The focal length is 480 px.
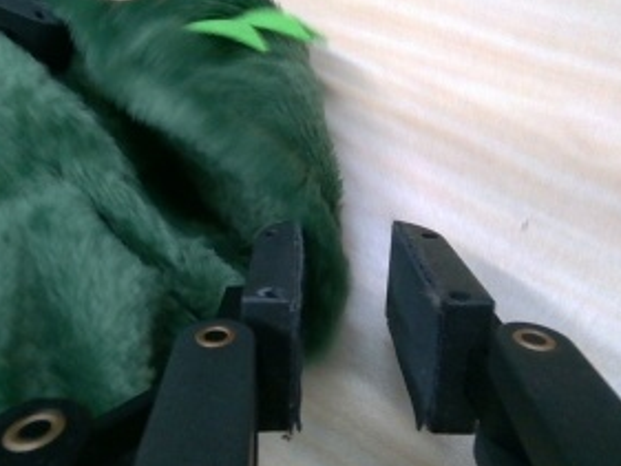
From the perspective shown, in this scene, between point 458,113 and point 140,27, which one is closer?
point 140,27

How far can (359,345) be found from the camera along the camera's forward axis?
12.2 centimetres

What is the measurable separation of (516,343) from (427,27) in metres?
0.136

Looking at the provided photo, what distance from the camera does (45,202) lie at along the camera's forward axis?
91 millimetres

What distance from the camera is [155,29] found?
11.0 cm

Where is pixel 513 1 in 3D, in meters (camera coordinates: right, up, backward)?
(0.072, 0.082, -0.170)

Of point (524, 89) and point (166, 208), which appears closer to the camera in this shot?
point (166, 208)

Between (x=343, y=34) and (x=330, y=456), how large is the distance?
0.461 ft

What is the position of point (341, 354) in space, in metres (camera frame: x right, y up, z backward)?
(0.008, -0.031, -0.123)

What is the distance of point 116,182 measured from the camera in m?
0.095

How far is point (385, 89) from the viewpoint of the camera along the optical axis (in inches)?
6.33

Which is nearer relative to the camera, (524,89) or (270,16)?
(270,16)

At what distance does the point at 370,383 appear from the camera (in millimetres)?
120

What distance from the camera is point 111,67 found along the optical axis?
10.9 cm

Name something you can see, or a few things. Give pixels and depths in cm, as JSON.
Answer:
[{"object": "fleece", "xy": [49, 215], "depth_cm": 9.1}]

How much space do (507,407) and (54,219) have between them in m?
0.084

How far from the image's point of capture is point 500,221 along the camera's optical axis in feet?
0.436

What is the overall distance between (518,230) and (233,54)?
0.286 ft
